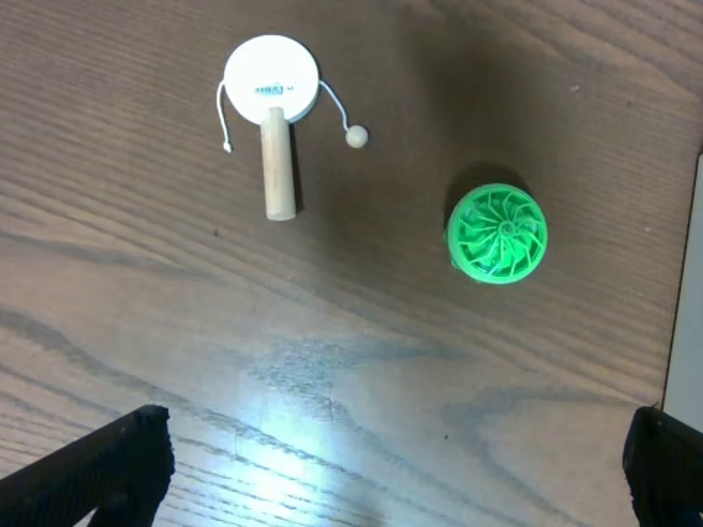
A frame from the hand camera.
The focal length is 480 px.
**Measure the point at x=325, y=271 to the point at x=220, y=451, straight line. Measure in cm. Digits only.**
11.1

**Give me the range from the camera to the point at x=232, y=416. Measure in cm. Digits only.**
26.0

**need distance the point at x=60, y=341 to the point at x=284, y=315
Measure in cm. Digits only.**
11.8

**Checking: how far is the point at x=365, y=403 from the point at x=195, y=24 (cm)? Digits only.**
23.1

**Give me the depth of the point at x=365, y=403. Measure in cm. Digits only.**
25.8

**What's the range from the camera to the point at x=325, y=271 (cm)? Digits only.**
26.3

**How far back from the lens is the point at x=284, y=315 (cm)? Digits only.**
26.2

